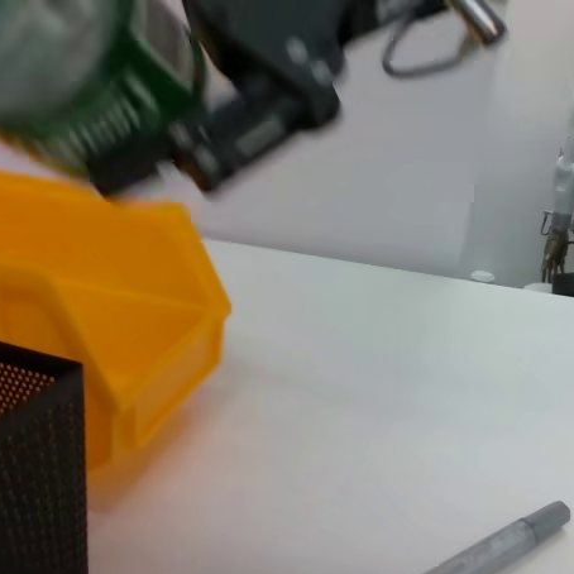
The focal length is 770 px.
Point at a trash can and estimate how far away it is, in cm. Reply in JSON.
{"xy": [101, 291], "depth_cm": 47.7}
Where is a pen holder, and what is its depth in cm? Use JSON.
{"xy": [12, 481], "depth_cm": 25.2}
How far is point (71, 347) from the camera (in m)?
0.343
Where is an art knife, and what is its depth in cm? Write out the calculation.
Pixel: (486, 570)
Opposite edges: (477, 543), (494, 572)
Size in pixels = √((494 - 477)² + (572 - 543)²) = 34 px
Actual size ≈ 1.5 cm
Distance = focal length · actual size / size in pixels = 770 · 1.5 / 34 = 34.0 cm
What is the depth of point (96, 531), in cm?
36.1
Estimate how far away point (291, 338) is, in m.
0.589
